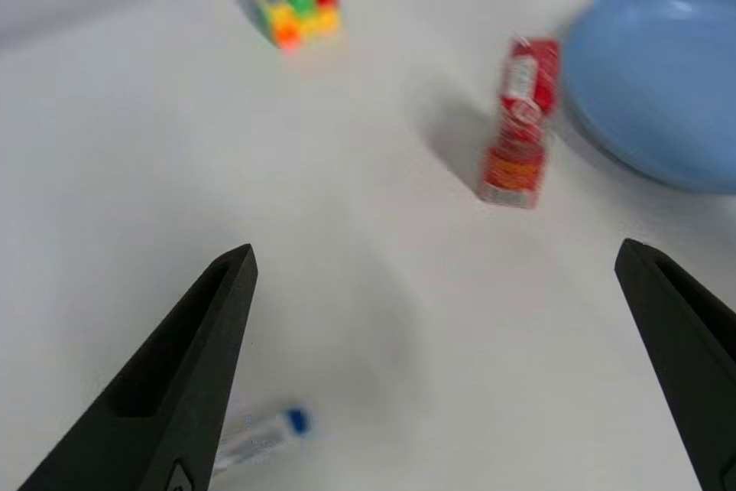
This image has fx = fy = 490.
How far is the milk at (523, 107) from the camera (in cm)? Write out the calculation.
True size ~ 9.6 cm
Endpoints: (505, 205), (537, 37)
Size in the image = sqrt((537 - 505)**2 + (205 - 37)**2) = 171 px
Depth = focal length * true size / size in the image = 490 * 9.6 / 171 = 27.5 cm
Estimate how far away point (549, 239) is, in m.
0.31
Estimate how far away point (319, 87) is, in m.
0.38
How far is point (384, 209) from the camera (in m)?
0.32
